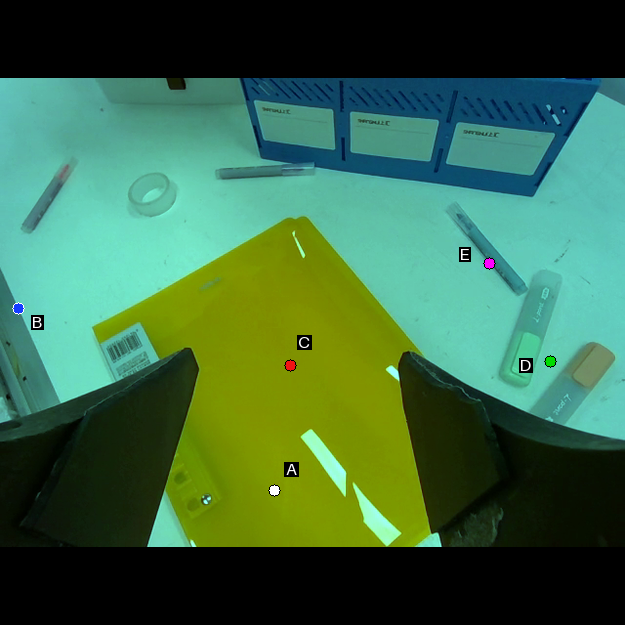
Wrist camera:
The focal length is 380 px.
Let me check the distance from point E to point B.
About 0.500 meters
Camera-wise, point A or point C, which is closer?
Point A
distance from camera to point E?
About 0.380 meters
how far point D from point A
About 0.261 meters
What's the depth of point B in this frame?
About 0.411 meters
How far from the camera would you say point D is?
About 0.333 meters
